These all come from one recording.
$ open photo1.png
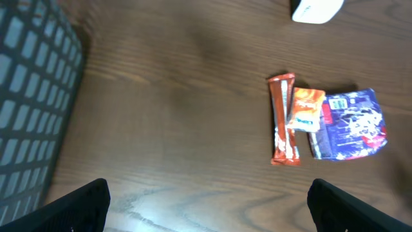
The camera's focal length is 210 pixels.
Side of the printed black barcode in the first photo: right.
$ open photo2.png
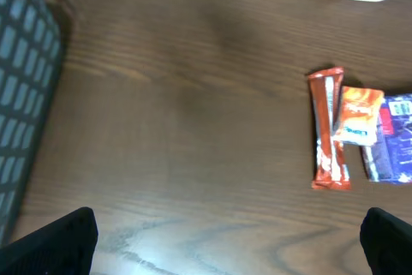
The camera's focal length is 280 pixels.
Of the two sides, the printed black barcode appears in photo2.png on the right.
